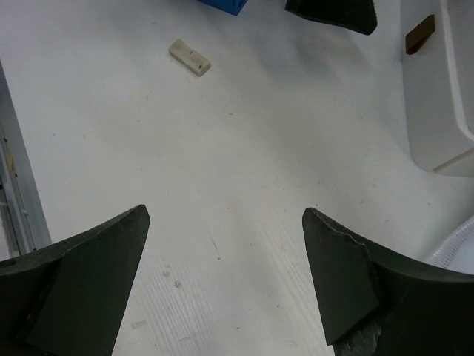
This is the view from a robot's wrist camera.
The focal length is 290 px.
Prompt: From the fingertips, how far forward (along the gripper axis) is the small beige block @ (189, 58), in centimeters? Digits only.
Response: 25.7

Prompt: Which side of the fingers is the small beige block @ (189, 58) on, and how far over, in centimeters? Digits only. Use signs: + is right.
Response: -5.3

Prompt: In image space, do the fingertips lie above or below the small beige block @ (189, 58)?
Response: below

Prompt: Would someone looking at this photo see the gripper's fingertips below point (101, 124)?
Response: yes

